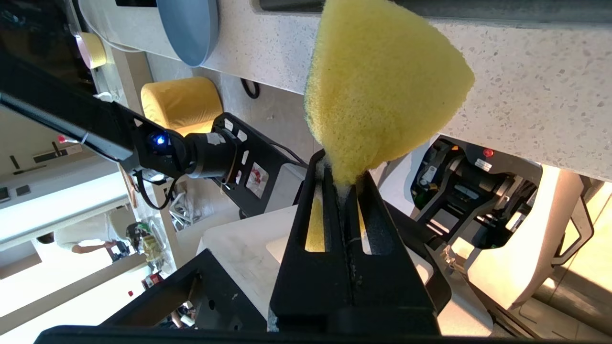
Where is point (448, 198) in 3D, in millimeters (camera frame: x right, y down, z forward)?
(438, 80, 957)

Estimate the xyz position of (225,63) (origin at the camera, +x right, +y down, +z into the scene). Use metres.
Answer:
(-0.142, -0.190, 0.534)

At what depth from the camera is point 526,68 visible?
0.751 feet

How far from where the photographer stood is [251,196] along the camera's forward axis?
0.59m

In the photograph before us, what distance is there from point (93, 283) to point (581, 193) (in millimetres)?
4285

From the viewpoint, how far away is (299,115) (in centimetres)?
178.6

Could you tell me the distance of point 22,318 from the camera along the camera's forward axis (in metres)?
3.06

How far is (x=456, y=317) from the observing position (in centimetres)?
35.5

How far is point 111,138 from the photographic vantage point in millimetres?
429

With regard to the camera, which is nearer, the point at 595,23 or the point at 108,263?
the point at 595,23

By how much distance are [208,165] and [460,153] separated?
0.78 metres

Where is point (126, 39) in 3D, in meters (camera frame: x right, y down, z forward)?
(-0.518, -0.382, 0.875)

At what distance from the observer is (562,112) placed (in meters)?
0.22

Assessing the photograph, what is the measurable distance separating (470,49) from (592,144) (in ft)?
0.37

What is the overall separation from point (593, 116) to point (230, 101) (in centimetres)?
229.5

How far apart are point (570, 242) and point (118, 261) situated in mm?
4260

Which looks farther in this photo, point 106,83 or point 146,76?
point 146,76

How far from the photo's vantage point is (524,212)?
2.895ft

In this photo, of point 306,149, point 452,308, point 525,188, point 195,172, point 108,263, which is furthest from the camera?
point 108,263

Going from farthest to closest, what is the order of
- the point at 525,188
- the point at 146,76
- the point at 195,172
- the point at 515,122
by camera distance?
the point at 146,76, the point at 525,188, the point at 195,172, the point at 515,122

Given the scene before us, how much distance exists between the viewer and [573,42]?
0.21 metres

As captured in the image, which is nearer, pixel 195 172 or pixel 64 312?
pixel 195 172

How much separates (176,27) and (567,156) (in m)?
0.63
